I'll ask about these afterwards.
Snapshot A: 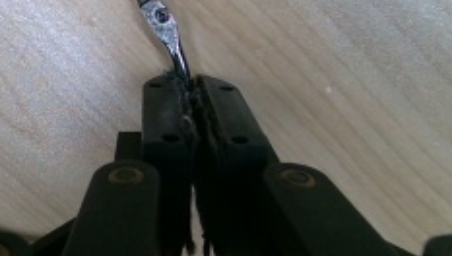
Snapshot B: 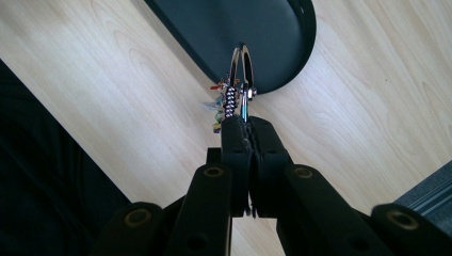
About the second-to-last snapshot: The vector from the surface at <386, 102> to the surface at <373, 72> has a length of 0.9 centimeters.
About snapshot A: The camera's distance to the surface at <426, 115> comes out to 11.6 centimeters.
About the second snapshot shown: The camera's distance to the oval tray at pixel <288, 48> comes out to 30.5 centimeters.
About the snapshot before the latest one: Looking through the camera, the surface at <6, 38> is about 9.3 centimeters away.
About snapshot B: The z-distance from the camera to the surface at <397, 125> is 32.8 centimeters.
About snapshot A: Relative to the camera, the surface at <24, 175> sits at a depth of 10.8 centimeters.
